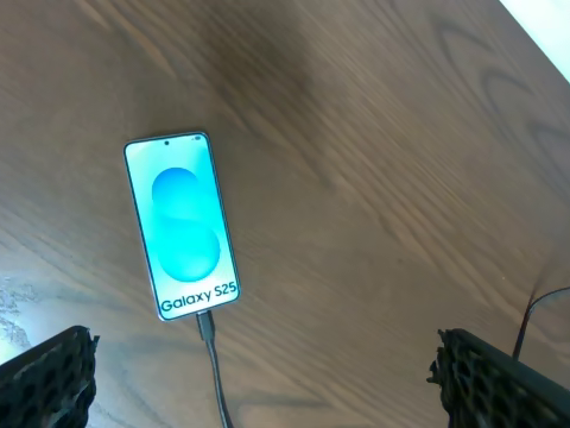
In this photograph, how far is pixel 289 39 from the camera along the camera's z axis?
14.46 inches

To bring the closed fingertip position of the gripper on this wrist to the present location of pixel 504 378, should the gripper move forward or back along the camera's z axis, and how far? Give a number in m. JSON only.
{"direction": "back", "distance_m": 0.022}

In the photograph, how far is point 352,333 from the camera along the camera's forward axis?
39.0 centimetres

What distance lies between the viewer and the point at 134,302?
299mm

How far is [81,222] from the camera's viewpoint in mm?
283

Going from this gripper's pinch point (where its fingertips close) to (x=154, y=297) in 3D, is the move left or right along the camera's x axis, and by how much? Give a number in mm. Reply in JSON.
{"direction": "left", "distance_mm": 98}

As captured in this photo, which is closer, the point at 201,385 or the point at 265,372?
the point at 201,385

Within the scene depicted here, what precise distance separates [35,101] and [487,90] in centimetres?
49.2

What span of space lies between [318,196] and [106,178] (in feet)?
0.628

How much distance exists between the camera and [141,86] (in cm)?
30.6

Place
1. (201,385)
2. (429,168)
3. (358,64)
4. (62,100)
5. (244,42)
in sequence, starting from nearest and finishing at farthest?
(62,100) < (201,385) < (244,42) < (358,64) < (429,168)

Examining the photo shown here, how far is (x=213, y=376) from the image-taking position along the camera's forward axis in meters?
0.326

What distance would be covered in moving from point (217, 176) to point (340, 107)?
148 mm

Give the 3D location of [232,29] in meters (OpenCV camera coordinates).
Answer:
(-0.047, -0.165, 0.342)

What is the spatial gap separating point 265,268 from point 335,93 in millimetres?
187

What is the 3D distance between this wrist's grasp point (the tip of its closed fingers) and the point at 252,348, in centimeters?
26.3

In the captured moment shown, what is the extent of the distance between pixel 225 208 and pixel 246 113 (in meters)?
0.088

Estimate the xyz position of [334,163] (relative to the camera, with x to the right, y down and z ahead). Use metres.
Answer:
(0.048, -0.050, 0.386)

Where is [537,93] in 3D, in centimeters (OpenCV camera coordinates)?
(34.1, -16.3, 53.5)

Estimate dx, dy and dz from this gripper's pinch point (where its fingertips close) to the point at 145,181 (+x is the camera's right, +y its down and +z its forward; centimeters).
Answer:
(-10.4, -6.0, 20.2)

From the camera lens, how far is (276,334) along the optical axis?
0.353 metres

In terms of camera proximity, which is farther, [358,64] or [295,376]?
[358,64]

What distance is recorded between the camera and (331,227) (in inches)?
15.06

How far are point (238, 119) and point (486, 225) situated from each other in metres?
0.335

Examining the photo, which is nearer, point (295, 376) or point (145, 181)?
point (145, 181)

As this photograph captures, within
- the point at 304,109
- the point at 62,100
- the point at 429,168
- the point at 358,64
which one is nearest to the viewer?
the point at 62,100

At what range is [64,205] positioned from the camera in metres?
0.279
